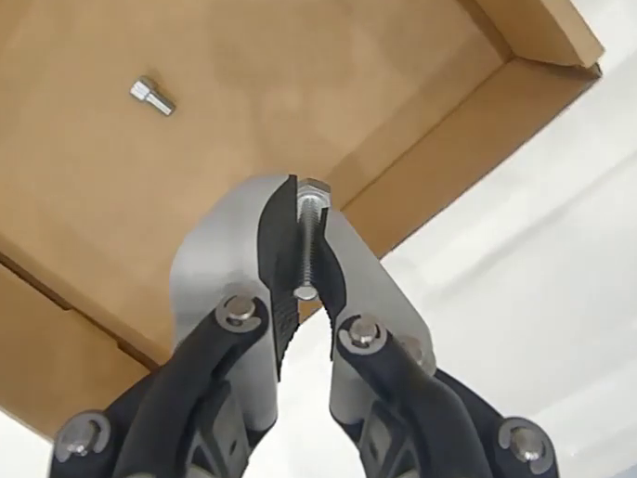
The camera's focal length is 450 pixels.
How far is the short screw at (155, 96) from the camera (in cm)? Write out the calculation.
True span ≈ 2.2 cm
Edge pixels: (134, 84), (174, 107)
Apparent span = √((174 - 134)² + (107 - 84)²) = 46 px
Depth = focal length · true span / apparent span = 450 · 2.2 / 46 = 21.5 cm
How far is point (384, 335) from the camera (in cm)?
8.9
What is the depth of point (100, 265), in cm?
27.3
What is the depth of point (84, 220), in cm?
26.1
